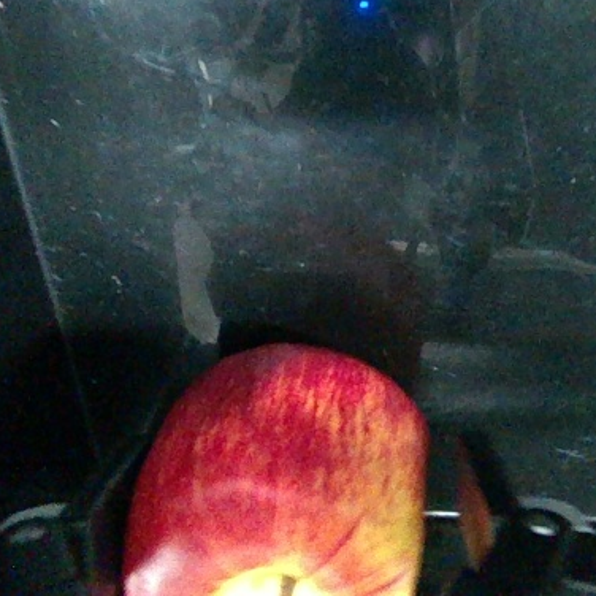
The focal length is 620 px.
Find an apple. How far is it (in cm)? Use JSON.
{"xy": [282, 477], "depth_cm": 12.2}
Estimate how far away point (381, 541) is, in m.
0.12
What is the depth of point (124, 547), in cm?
13.0
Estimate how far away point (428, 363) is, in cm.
17.3
